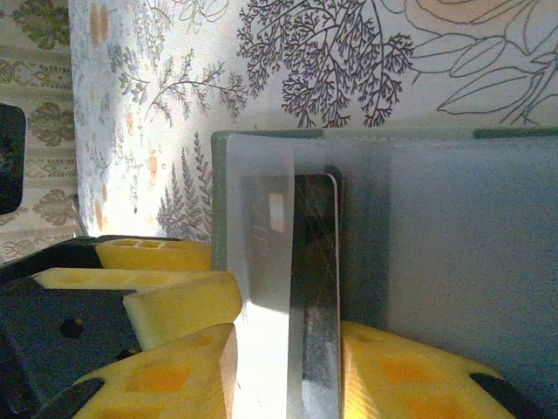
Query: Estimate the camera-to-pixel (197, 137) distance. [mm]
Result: approx. 173mm
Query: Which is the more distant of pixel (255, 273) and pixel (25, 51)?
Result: pixel (25, 51)
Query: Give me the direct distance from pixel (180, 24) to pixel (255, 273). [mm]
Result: approx. 135mm
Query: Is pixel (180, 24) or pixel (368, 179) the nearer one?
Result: pixel (368, 179)
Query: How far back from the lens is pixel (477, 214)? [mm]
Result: approx. 66mm
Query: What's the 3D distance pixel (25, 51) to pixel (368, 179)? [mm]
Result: approx. 577mm
